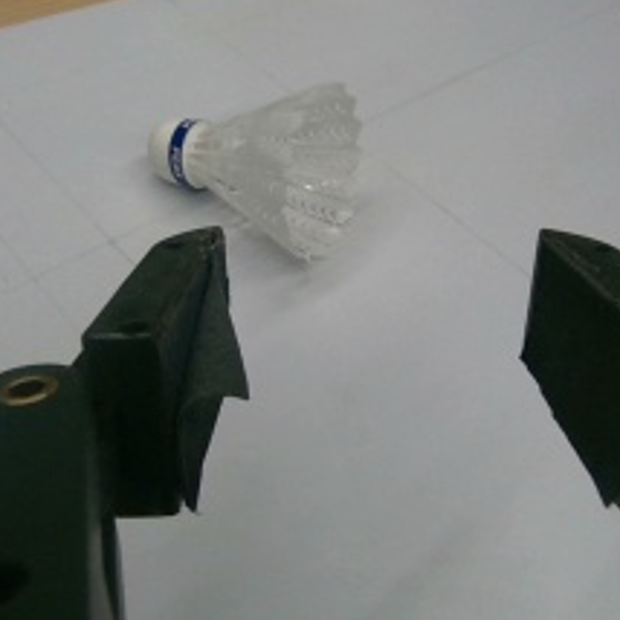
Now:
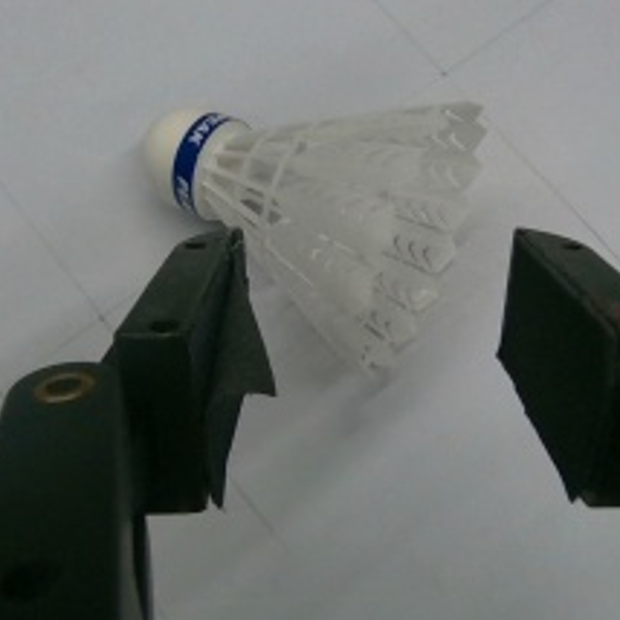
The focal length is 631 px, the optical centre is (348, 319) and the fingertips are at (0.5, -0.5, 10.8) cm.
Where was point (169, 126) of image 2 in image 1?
[163, 129]
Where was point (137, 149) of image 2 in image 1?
[144, 146]
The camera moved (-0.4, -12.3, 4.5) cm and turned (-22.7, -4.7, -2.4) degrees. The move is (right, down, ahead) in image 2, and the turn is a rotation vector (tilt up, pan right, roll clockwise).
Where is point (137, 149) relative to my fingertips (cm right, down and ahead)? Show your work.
Same point in image 1: (144, 146)
Lens distortion: small
Corrected for the turn = (144, 146) rotated by (22.7, 4.7, 2.4) degrees = (177, -175)
Disparity in y = -175 - 149 = -324 px
Pixels from centre = -175 - 319 = -494 px
Depth = (focal length × move down - pixels from centre × move ahead) / disparity = (631 × (-12.3) - (-494) × 4.5) / (-324) = (-7761.3 - (-2223)) / (-324) = -5538.3 / (-324) = 17.1 cm
Right of the camera = (x - centre x) × depth / focal length = (137 - 348) × 17.1 / 631 = -5.7 cm
Down from the camera = (y - centre y) × depth / focal length = (149 - 319) × 17.1 / 631 = -4.6 cm
Offset = (right, down, depth) - fingertips = (-5.7, -4.6, 17.1) - (0.5, -0.5, 10.8) = (-6.2, -4.1, 6.3) cm
Between the fingers? no
